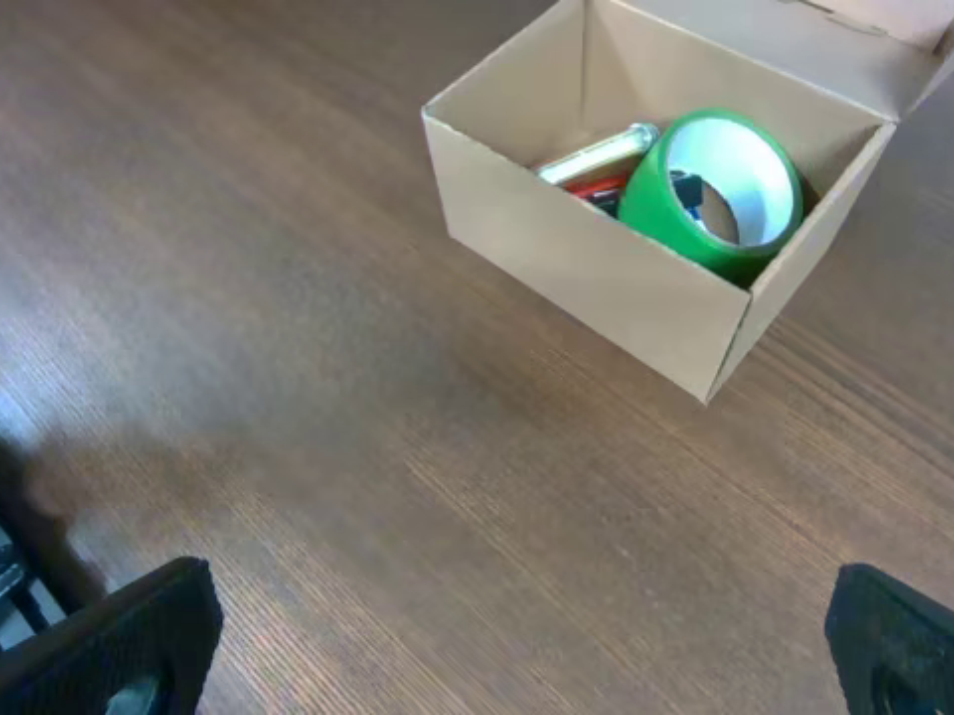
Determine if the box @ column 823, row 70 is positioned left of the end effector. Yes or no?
no
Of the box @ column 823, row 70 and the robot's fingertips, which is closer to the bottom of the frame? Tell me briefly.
The robot's fingertips are closer to the bottom edge than the box @ column 823, row 70.
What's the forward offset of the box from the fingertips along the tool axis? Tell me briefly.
Approximately 29.9 centimetres.
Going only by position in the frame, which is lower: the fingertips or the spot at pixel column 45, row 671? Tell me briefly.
The spot at pixel column 45, row 671 is lower in the frame.
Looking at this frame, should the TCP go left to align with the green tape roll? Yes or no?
no
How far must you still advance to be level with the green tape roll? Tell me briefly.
The green tape roll is 31.3 centimetres ahead.
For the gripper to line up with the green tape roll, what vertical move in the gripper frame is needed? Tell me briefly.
Jog 2.7 centimetres up.
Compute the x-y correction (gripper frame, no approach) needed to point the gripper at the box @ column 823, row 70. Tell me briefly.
Go 15.5 centimetres right and 6.8 centimetres up.
